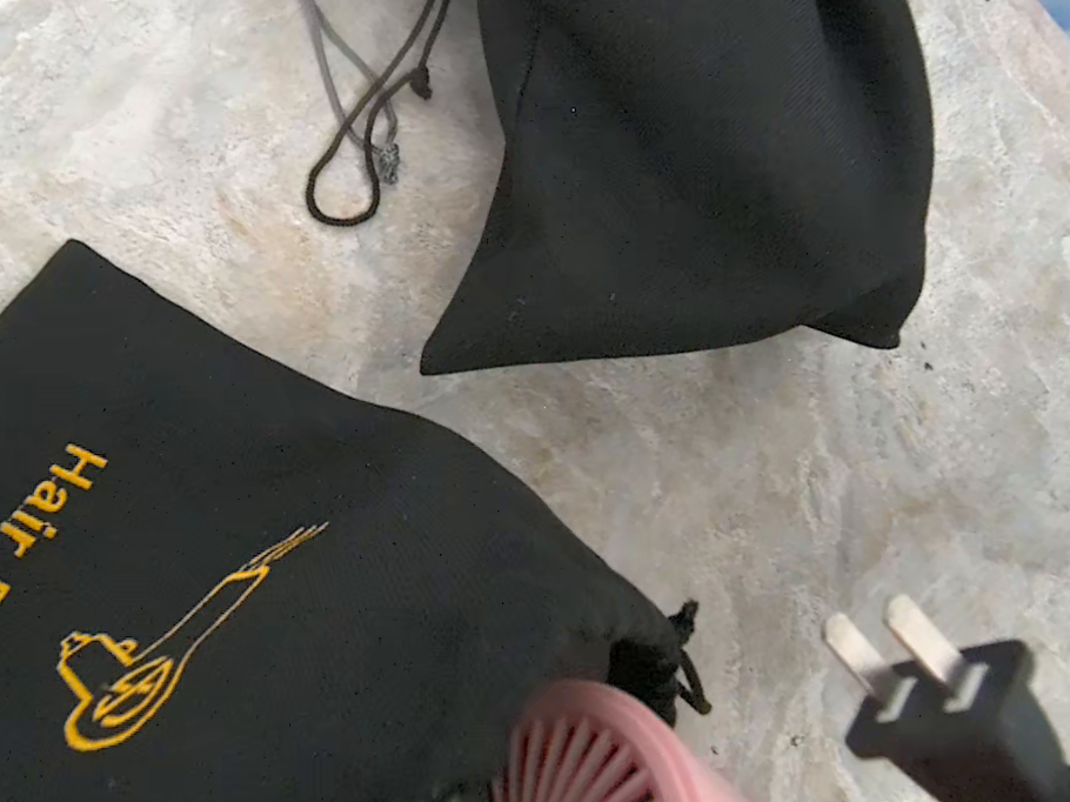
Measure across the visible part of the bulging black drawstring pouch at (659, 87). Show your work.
True size ≈ 14.7 cm
Endpoints: (489, 73), (930, 110)
Size in pixels = sqrt((930 - 489)^2 + (110 - 73)^2) = 443 px
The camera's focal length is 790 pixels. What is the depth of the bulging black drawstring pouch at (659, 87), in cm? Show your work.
Distance from the camera = focal length * true size / size in pixels = 790 * 14.7 / 443 = 26.2 cm
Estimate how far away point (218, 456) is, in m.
0.257
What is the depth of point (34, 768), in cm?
19.8
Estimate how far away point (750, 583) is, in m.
0.303
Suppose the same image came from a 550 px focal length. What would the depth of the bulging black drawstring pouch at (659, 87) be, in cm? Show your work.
Distance from the camera = focal length * true size / size in pixels = 550 * 14.7 / 443 = 18.3 cm
